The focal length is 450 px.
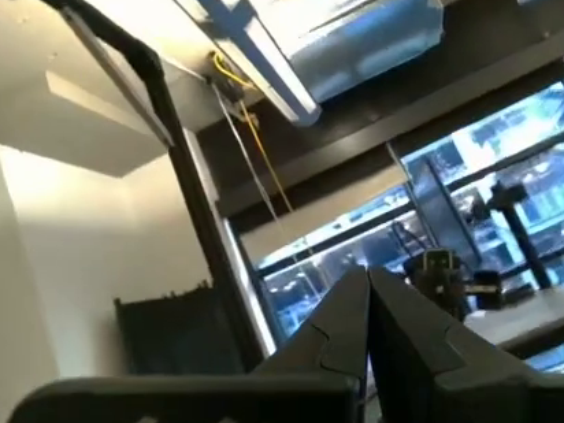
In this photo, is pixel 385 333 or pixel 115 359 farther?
pixel 115 359

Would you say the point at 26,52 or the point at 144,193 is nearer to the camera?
the point at 26,52

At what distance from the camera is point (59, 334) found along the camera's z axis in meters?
2.85

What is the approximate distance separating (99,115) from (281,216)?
1.58 metres

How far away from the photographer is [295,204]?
3.80 m

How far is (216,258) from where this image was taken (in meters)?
0.86

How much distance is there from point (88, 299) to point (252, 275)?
131.2 centimetres

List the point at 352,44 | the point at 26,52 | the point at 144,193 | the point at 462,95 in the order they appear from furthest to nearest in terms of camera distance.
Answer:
the point at 144,193
the point at 462,95
the point at 352,44
the point at 26,52

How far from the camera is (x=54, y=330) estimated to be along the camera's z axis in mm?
2825

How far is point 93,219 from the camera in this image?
3.51 meters

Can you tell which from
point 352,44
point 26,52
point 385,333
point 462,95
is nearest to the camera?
point 385,333

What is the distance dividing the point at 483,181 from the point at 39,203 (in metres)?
3.34

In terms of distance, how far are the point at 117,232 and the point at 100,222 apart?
0.15 m

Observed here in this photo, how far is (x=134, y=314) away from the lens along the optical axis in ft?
10.90

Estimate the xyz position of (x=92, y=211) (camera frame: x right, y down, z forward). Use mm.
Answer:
(-1437, 0, 3534)

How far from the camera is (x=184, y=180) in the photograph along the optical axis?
90.3 centimetres

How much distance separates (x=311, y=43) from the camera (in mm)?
2744

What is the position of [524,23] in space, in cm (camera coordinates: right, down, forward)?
(196.4, -151.9, 334.7)

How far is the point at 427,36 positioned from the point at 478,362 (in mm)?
3672

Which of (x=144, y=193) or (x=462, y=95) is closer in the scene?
(x=462, y=95)

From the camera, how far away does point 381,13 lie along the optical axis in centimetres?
278.7

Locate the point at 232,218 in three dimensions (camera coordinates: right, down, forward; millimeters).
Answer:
(-419, 59, 3897)

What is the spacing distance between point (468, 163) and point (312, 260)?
155.0 cm
